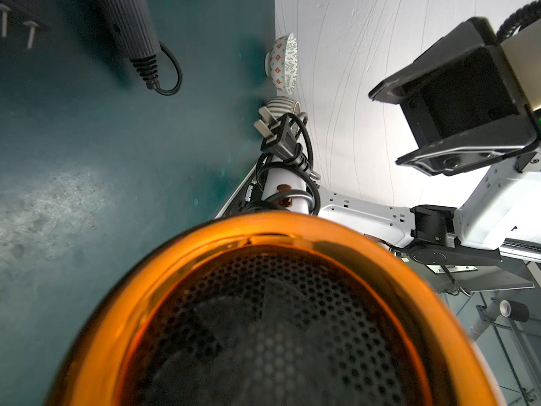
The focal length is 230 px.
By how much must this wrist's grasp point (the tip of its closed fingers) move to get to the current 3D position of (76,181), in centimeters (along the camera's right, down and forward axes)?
(-15.5, -6.4, 8.5)

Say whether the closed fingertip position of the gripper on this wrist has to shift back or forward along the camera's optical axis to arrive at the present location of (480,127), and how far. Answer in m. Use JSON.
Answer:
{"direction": "forward", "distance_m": 0.066}

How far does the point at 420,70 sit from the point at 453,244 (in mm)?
374

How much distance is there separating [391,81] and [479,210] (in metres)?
0.309

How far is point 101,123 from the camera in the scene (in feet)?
0.629

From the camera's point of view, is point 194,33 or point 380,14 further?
point 380,14

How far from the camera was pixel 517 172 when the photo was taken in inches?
11.54

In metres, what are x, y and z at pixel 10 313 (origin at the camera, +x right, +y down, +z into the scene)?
(-0.180, 0.072, 0.158)

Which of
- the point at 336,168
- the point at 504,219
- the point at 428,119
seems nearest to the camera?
the point at 428,119

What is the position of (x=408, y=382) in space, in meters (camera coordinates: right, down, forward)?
(0.037, 0.044, 0.062)

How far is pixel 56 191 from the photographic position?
0.556 ft

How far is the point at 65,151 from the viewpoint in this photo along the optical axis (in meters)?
0.171

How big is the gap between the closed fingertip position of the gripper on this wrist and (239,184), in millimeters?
389

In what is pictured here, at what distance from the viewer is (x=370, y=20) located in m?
0.518

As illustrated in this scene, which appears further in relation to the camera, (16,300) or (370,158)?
(370,158)

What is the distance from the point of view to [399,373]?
2.51 inches

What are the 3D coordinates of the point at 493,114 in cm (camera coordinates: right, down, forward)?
(16.2, -6.0, 16.5)

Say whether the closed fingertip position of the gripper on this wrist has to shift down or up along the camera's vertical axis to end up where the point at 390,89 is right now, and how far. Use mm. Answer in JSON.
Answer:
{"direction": "up", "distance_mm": 134}

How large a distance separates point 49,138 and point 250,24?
1.248ft

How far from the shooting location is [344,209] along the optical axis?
457 millimetres

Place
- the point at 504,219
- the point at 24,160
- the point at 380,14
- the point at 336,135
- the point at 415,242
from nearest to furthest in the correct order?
the point at 24,160, the point at 504,219, the point at 415,242, the point at 380,14, the point at 336,135

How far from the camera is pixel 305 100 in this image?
66.1 centimetres

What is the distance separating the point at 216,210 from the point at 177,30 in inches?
9.75

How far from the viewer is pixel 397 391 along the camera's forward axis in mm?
62

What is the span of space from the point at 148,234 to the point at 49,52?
6.73 inches

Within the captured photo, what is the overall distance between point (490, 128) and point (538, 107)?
0.040m

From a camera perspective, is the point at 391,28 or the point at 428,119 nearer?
the point at 428,119
